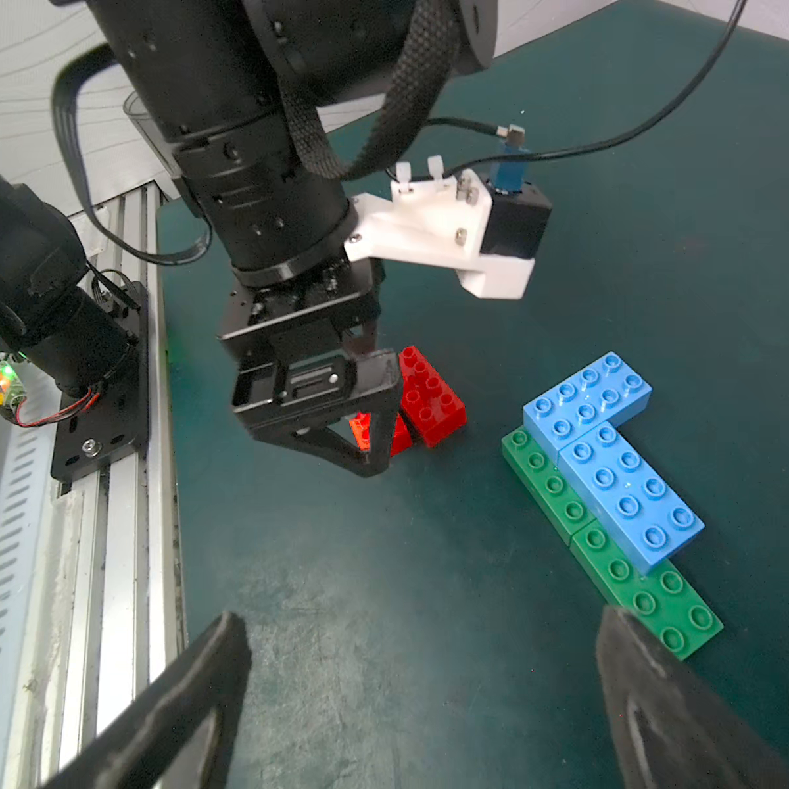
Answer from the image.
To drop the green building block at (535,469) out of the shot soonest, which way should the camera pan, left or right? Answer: Left
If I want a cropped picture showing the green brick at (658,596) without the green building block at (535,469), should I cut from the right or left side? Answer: Left
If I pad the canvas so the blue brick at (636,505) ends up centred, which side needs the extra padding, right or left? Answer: Right
